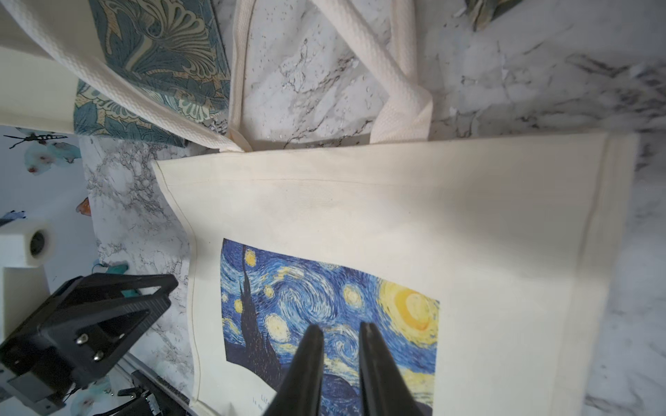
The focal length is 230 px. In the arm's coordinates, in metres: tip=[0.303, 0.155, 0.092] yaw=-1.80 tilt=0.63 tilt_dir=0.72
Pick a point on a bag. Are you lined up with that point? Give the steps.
Bag: at (456, 243)
Spot straight below the gripper: (395, 272)
Gap right in the image ≈ 0.037 m
Gap up in the image ≈ 0.025 m
Image right, in the arm's axes = (cos(yaw), sin(yaw)) = (cos(-1.80), sin(-1.80)) = (-0.227, -0.974)
Image up, in the arm's axes = (-sin(yaw), cos(yaw)) = (0.974, -0.227)
Move = gap right × image right + gap up × image up = 0.037 × (-0.227, -0.974) + 0.025 × (0.974, -0.227) = (0.016, -0.042) m
New position = tip + move = (0.303, 0.155) + (0.016, -0.042) = (0.319, 0.113) m
Length of the move = √(0.016² + (-0.042)²) = 0.045 m
Lined up (within 0.02 m)? 0.045 ≥ 0.02, so no
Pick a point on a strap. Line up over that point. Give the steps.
Strap: at (403, 119)
Spot straight below the gripper: (395, 272)
Gap right in the image ≈ 0.004 m
Gap up in the image ≈ 0.096 m
Image right, in the arm's axes = (cos(yaw), sin(yaw)) = (cos(-1.80), sin(-1.80)) = (-0.227, -0.974)
Image up, in the arm's axes = (-sin(yaw), cos(yaw)) = (0.974, -0.227)
Move = gap right × image right + gap up × image up = 0.004 × (-0.227, -0.974) + 0.096 × (0.974, -0.227) = (0.093, -0.026) m
New position = tip + move = (0.303, 0.155) + (0.093, -0.026) = (0.396, 0.129) m
Length of the move = √(0.093² + (-0.026)²) = 0.097 m
Lined up already (within 0.02 m)? 0.097 ≥ 0.02, so no
